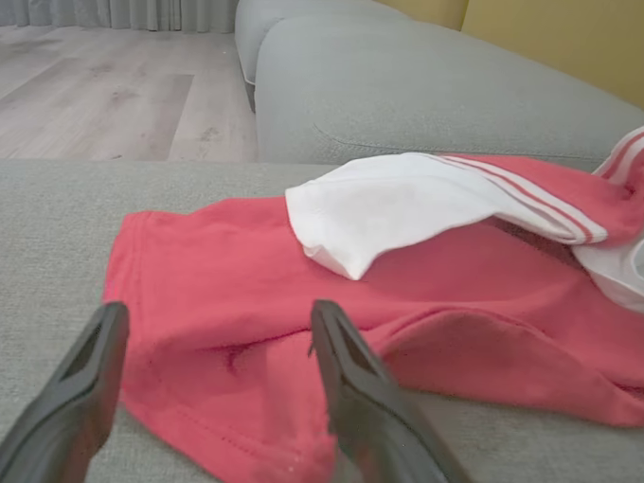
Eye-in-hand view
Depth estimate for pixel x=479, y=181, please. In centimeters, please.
25.1 cm.
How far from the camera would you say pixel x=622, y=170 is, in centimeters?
25.3 cm.
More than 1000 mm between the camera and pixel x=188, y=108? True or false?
True.
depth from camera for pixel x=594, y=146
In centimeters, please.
65.3 cm.
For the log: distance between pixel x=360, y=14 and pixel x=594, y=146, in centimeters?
97.6 cm.
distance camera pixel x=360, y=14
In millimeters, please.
1436 mm.
